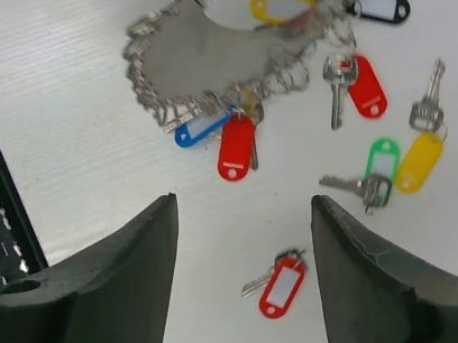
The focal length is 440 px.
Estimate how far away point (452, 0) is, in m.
0.312
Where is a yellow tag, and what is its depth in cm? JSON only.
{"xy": [274, 7], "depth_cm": 20.3}
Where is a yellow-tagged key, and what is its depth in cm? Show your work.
Pixel: (421, 158)
Edges: (401, 190), (436, 135)
Span in pixels = sqrt((436 - 401)^2 + (190 - 135)^2) = 65 px
True span ≈ 4.7 cm
Depth = focal length * true span / span in pixels = 440 * 4.7 / 65 = 31.8 cm
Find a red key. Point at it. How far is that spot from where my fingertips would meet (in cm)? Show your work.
Where the fingertips would meet: at (244, 203), depth ≈ 14.9 cm
Red key: at (366, 91), depth ≈ 31.2 cm
Ahead = object depth - fingertip depth = 31.2 - 14.9 = 16.3 cm
Right of the fingertips ≈ 8.5 cm
Down from the fingertips ≈ -6.2 cm
Total distance = sqrt(ahead^2 + right^2 + down^2) = sqrt(16.3^2 + 8.5^2 + (-6.2)^2) = 19.4 cm
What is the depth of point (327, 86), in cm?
31.2
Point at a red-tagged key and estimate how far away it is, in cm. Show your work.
Pixel: (239, 130)
Edges: (231, 181), (241, 114)
Span in pixels = sqrt((241 - 231)^2 + (181 - 114)^2) = 68 px
True span ≈ 4.8 cm
Depth = focal length * true span / span in pixels = 440 * 4.8 / 68 = 31.1 cm
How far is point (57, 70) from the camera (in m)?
0.300
